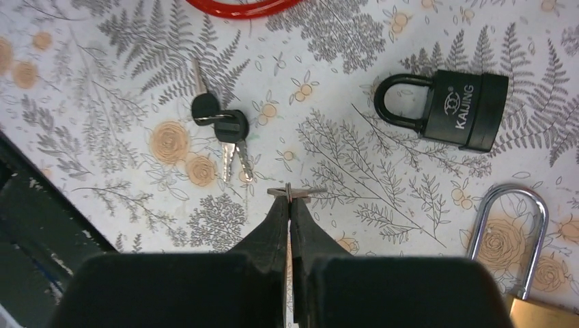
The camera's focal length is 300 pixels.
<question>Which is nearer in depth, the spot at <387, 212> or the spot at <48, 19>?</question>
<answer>spot at <387, 212></answer>
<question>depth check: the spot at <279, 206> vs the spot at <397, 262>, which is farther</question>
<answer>spot at <279, 206></answer>
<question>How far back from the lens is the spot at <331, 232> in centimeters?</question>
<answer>25.1</answer>
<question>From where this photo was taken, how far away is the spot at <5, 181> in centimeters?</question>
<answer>29.9</answer>
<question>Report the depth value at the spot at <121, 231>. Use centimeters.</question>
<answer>28.1</answer>
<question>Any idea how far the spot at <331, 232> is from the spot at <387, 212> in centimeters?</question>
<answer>4.9</answer>
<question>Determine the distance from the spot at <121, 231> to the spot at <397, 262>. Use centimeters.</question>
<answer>30.7</answer>
